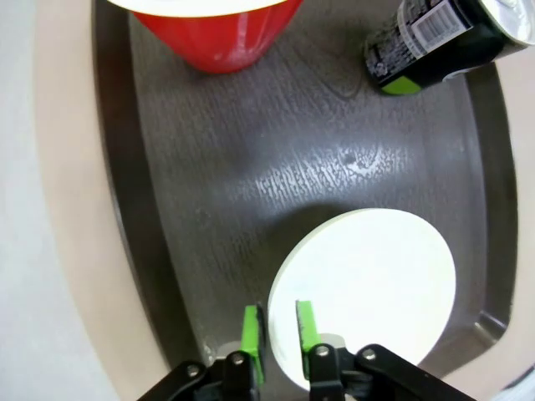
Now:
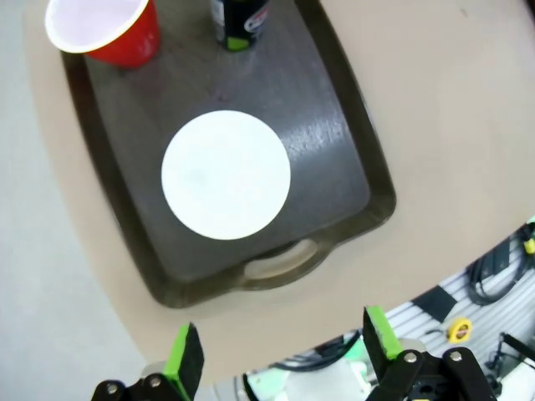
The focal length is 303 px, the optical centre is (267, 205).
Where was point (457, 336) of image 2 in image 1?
out of view
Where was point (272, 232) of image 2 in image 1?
hidden
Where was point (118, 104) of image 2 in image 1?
[179, 130]
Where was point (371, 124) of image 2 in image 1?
[518, 237]
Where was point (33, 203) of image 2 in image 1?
[25, 191]
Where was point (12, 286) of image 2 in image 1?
out of view
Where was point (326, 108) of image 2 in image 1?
[472, 203]
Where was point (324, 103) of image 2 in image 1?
[472, 196]
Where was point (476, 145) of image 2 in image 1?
out of view
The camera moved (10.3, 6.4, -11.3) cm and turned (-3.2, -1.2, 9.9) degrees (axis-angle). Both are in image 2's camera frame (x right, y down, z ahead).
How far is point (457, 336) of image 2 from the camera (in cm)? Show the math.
Match in image 1: out of view, so can't triangulate
Depth by eye ≈ 54.6 cm
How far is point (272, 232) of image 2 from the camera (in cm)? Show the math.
Match in image 1: hidden, so can't triangulate
Depth by eye ≈ 32.8 cm
